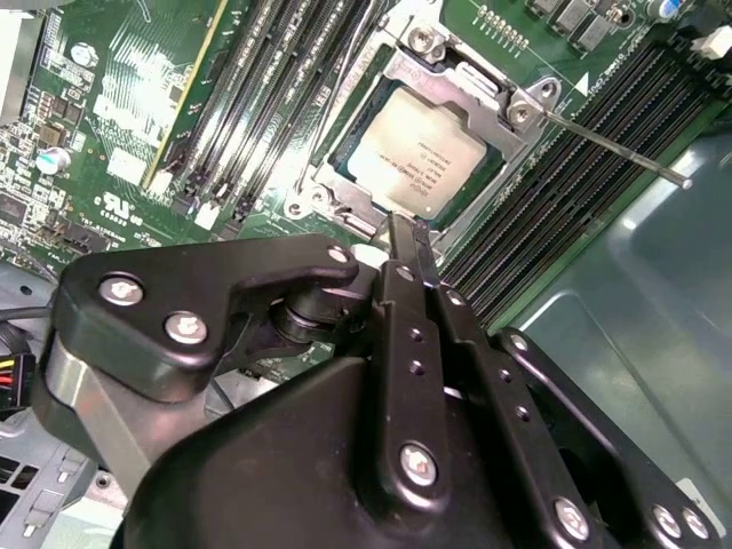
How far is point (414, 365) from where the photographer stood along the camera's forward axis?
83 millimetres

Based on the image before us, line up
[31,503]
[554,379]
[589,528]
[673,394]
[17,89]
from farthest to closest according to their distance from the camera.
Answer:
[31,503] > [17,89] > [673,394] > [554,379] > [589,528]

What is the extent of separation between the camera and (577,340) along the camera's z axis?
0.19 m

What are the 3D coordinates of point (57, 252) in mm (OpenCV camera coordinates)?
(-139, -9, 203)

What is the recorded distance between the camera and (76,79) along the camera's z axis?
0.541 feet

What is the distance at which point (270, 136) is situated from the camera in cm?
17.4

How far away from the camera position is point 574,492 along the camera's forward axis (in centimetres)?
7.1

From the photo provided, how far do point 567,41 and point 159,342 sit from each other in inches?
6.57

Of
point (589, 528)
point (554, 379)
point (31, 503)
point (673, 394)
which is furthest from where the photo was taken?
point (31, 503)

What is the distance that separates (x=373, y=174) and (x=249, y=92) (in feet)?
0.18

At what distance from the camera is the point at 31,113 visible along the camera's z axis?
17.1 centimetres

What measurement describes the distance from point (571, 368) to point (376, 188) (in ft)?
0.35

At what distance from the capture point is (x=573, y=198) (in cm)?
18.7

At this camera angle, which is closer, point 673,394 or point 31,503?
point 673,394

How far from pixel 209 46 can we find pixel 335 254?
76 mm

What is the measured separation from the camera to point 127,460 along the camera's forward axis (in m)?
0.06

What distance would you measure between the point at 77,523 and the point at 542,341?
20.2 cm

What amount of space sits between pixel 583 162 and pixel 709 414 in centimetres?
10.0

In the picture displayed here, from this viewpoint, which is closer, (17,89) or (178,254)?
(178,254)

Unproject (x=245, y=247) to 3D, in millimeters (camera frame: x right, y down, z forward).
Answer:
(-26, -5, 98)

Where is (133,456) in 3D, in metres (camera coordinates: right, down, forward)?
(-0.032, 0.026, 0.062)

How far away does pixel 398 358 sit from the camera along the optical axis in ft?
0.27

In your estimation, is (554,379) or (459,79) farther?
(459,79)
